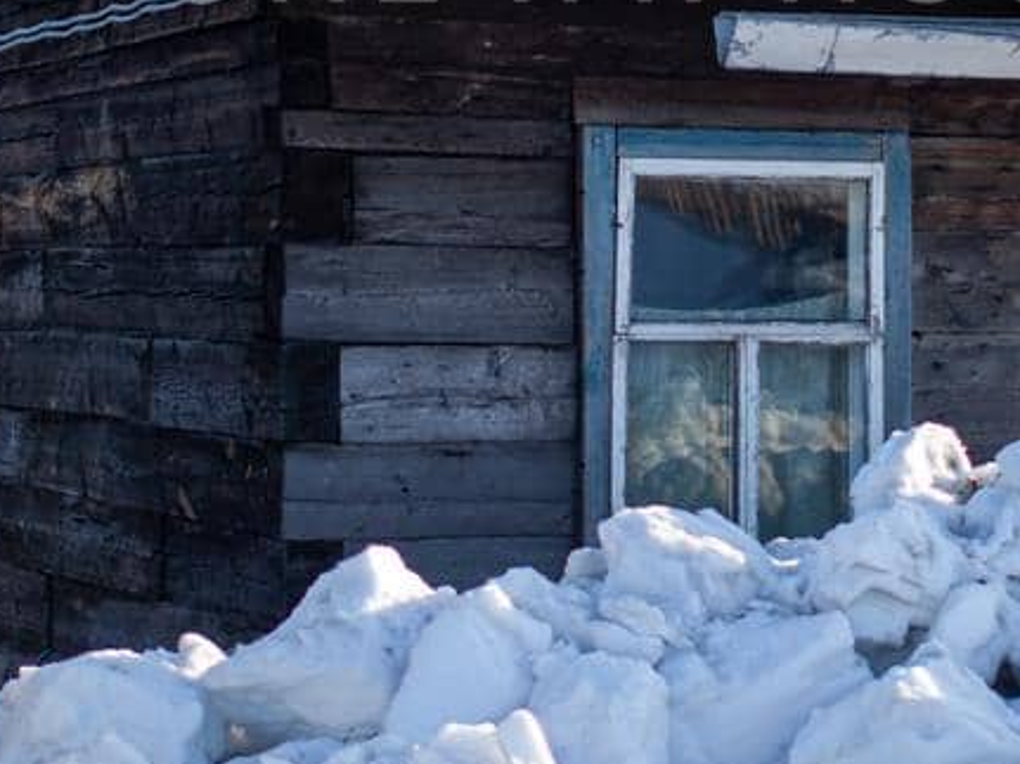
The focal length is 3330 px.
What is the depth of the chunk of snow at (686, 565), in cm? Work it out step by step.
Endpoints: (592, 561), (779, 578)
True span: about 41.5 cm
Span in the image = sqrt((779 - 592)^2 + (578 - 561)^2) = 188 px
Distance = focal length * true span / span in the image = 3330 * 41.5 / 188 = 735.1 cm
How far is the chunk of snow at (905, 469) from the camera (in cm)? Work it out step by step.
Endpoints: (854, 482), (974, 482)
True span: about 27.4 cm
Span in the image = 974 - 854 = 120 px
Distance = focal length * true span / span in the image = 3330 * 27.4 / 120 = 760.4 cm
